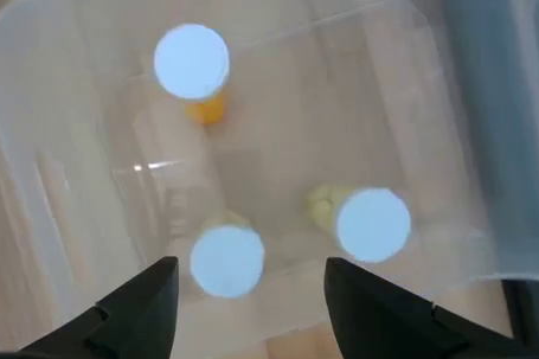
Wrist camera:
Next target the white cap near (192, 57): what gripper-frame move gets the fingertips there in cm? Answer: 2.0 cm left, 5.7 cm up and 4.3 cm forward.
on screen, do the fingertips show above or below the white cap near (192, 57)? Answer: Below.
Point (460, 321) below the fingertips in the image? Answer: Yes.
